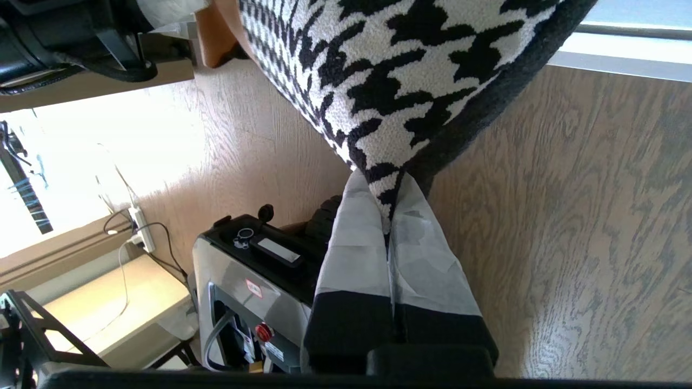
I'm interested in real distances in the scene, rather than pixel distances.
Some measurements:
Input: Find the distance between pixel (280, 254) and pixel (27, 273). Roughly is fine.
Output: That's roughly 57 inches.
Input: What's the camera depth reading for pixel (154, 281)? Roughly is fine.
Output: Estimated at 61 inches.
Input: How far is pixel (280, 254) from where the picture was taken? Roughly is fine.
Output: 19 inches from the camera.
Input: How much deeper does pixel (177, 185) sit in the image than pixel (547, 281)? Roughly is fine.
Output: Estimated 25 inches.
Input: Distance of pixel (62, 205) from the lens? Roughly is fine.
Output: It's about 93 inches away.
